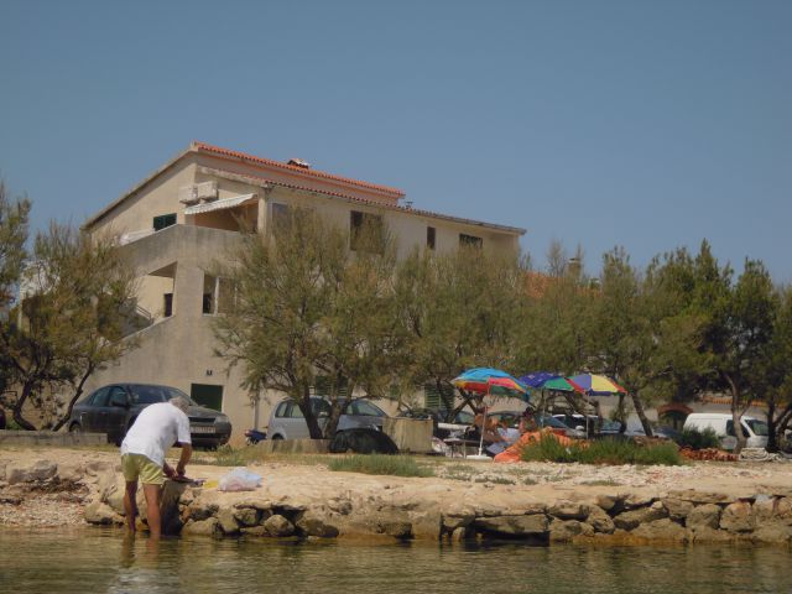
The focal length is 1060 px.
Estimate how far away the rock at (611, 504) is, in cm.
1538.7
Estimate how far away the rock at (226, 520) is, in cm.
1410.2
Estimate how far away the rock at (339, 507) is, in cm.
1439.1
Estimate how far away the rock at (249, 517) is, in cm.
1413.3
